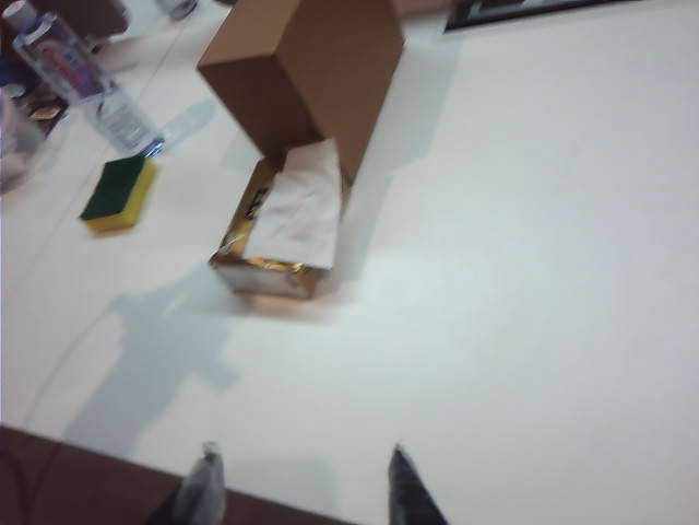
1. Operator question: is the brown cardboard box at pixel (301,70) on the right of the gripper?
no
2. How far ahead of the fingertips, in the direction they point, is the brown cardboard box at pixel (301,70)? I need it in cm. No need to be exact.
41
